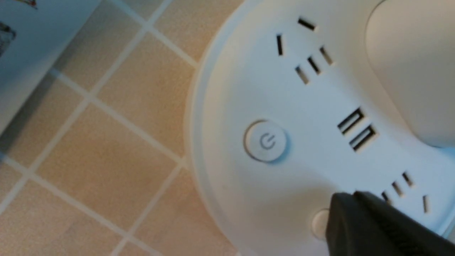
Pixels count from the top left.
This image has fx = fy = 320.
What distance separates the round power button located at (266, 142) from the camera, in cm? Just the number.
11.8
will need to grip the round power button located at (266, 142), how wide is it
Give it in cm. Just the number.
1.6
